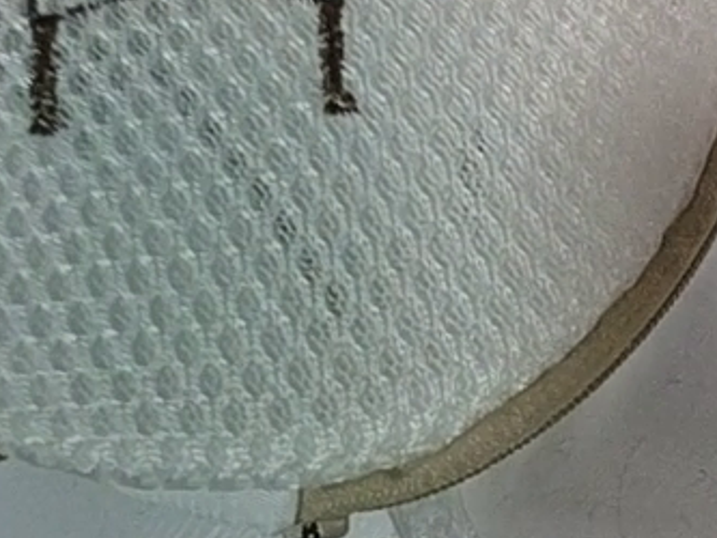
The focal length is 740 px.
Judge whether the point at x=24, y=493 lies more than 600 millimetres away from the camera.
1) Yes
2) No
2
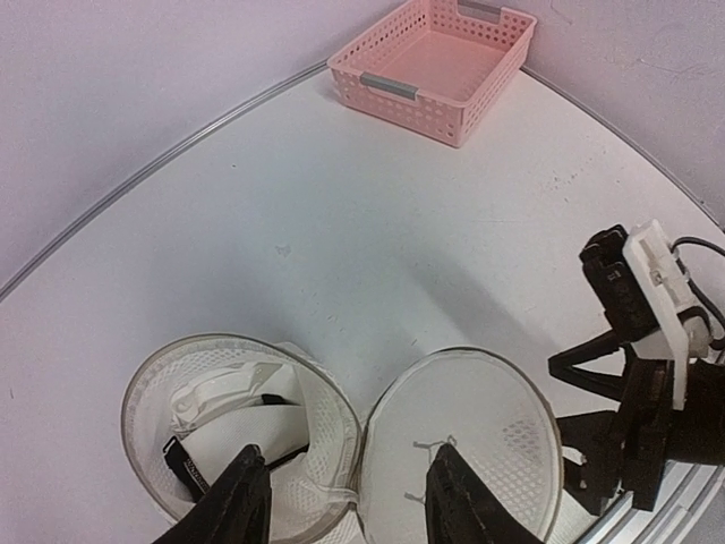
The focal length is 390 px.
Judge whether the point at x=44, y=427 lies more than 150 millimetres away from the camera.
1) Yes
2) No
1
